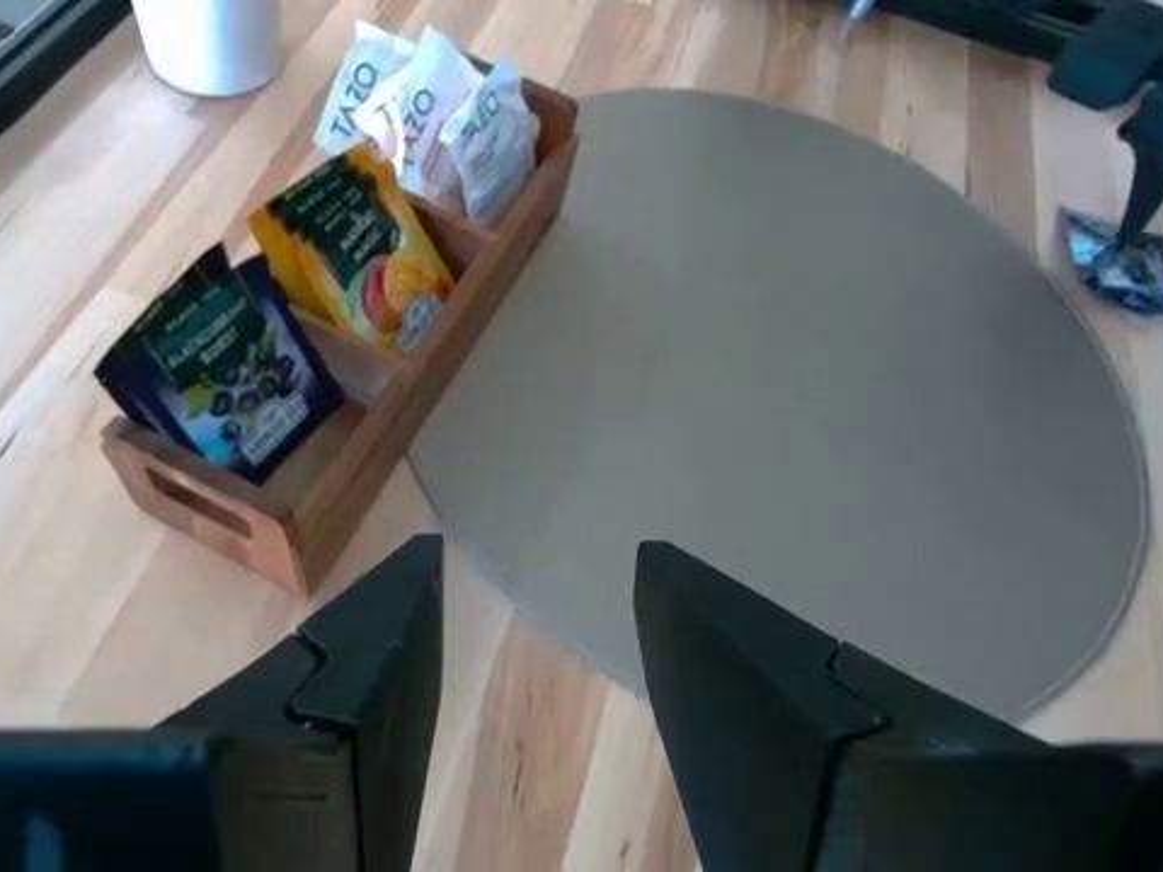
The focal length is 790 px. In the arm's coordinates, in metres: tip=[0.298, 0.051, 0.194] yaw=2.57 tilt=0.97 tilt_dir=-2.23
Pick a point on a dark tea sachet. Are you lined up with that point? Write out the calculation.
Dark tea sachet: pixel (214, 374)
Where the gripper would land, going straight down: (447, 821)
Error right in the picture ~ -0.087 m
Error up in the picture ~ 0.118 m
Picture right, in the arm's axes = (cos(yaw), sin(yaw)) = (cos(2.57), sin(2.57)) = (-0.841, 0.541)
Picture up, in the arm's axes = (-sin(yaw), cos(yaw)) = (-0.541, -0.841)
Move = error right * picture right + error up * picture up = -0.087 * (-0.841, 0.541) + 0.118 * (-0.541, -0.841) = (0.009, -0.146) m
Goal = tip + move = (0.298, 0.051) + (0.009, -0.146) = (0.307, -0.095) m
Length of the move = sqrt(0.009**2 + (-0.146)**2) = 0.146 m
Lined up (within 0.02 m)? 0.146 >= 0.02, so no
